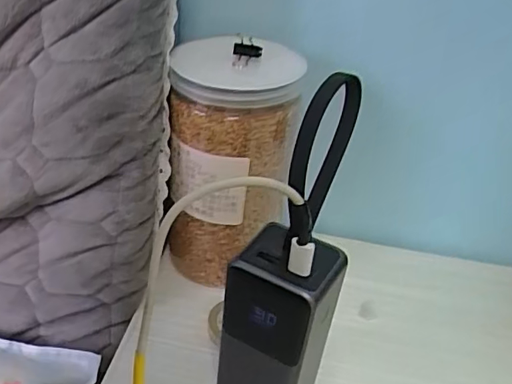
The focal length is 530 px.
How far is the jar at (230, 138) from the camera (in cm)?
43.1
